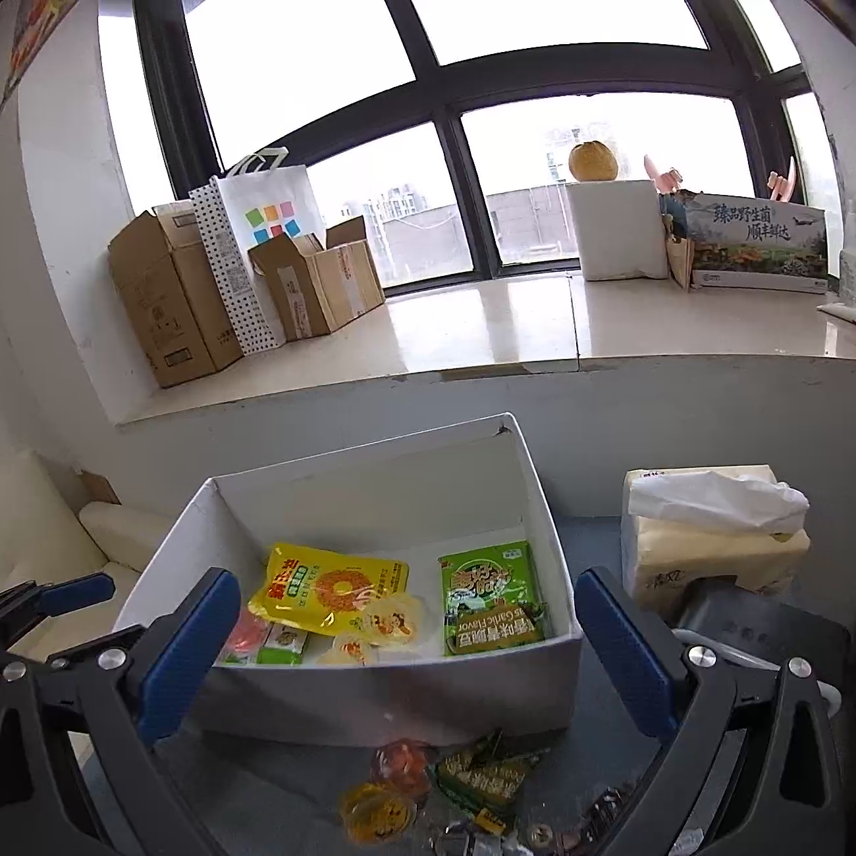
Q: Would carrying the yellow pouch to the reddish jelly cup seen at (405, 761) move it farther from the camera or closer to the camera?
A: closer
Q: Quick one: in the image, is the tissue pack right of the yellow pouch or left of it?
A: right
Q: Please state how far the cartoon-lid jelly cup seen at (395, 619) has to travel left/right, up/down and forward/back, in directions relative to the camera, to get to the tissue pack seen at (714, 539).
A: 198mm to the right / 79mm up / 113mm back
Q: When the white box seen at (385, 692) is moved over to the yellow pouch, does it end up farther from the camera or closer to it?
A: farther
Q: Does the reddish jelly cup seen at (405, 761) appear to the left or to the right of the tissue pack in the frame?
A: left
Q: To bring the tissue pack to the white box seen at (385, 692), should the robot move it toward the left or the right side of the image?
A: left
